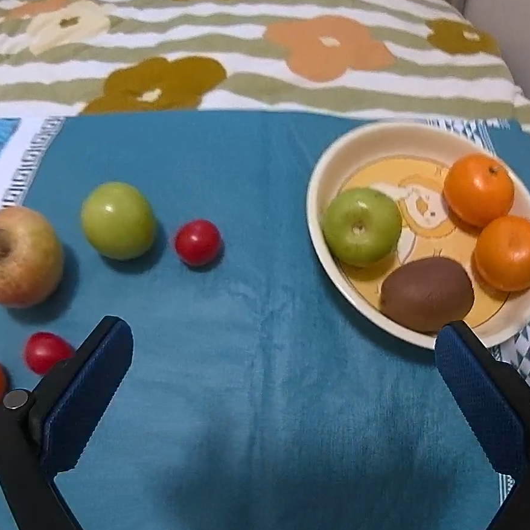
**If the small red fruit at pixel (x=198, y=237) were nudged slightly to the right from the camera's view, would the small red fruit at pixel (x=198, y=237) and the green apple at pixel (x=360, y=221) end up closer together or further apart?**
Closer together

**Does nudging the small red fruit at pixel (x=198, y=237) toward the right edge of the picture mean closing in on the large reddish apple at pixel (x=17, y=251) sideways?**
No

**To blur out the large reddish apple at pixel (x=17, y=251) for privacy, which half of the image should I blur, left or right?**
Left

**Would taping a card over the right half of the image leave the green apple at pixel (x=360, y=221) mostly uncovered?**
No

